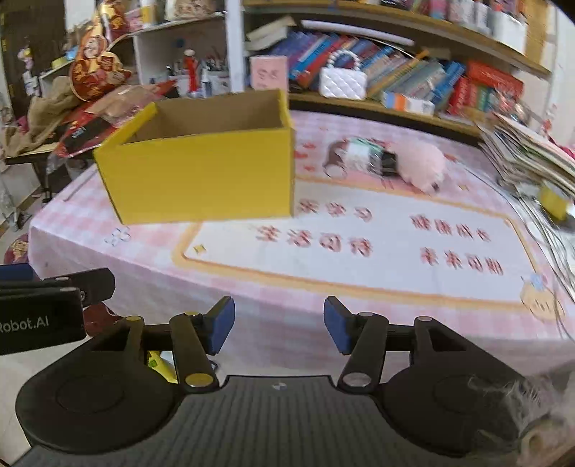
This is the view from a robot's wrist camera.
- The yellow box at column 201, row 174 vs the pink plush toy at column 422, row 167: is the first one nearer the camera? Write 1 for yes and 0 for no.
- 1
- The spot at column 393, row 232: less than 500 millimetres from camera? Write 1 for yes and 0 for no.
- 1
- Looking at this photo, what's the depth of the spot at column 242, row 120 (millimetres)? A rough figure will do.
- 450 millimetres
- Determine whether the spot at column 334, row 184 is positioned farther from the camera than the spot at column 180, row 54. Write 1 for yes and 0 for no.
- 0
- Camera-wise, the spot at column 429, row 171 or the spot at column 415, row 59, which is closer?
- the spot at column 429, row 171
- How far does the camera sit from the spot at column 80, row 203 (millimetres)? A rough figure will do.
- 386 millimetres
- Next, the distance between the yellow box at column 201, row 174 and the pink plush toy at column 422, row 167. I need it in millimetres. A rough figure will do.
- 319 millimetres
